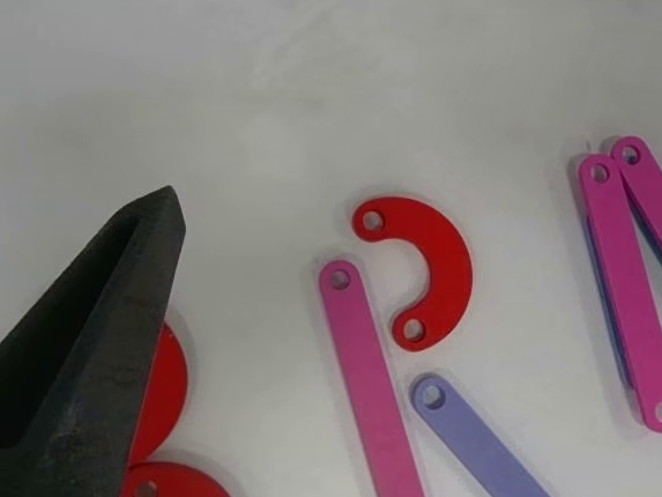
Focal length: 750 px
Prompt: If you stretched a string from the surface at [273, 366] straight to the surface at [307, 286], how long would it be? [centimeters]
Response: 3.7 cm.

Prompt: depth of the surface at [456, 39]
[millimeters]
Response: 350 mm.

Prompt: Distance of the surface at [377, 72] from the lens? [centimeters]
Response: 34.2 cm.

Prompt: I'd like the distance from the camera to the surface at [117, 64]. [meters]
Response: 0.329 m.

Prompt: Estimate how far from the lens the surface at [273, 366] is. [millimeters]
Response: 315 mm.

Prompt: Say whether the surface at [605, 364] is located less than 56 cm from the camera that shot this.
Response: Yes.

